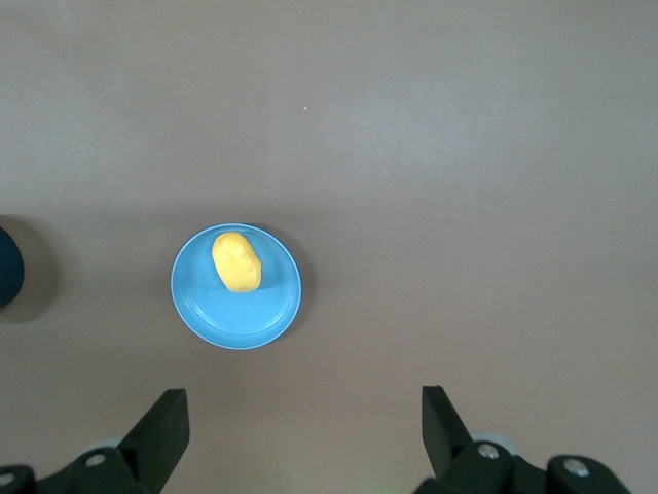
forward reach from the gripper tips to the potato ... 40 cm
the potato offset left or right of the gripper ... Left by 12 cm
